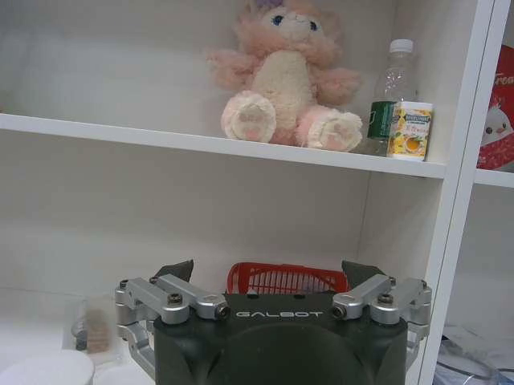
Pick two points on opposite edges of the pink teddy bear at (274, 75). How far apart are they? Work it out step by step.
Physical size ≈ 22.6 cm
Edges: (214, 75), (358, 75)
Apparent size = 358 − 214 = 144 px
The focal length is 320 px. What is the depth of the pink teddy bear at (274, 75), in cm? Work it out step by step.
Depth = focal length × physical size / apparent size = 320 × 22.6 / 144 = 50.2 cm
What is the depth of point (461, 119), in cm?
37.5
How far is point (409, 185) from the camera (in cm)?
46.3
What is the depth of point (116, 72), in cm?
59.2
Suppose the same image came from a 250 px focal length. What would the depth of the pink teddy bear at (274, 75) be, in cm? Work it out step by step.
Depth = focal length × physical size / apparent size = 250 × 22.6 / 144 = 39.2 cm
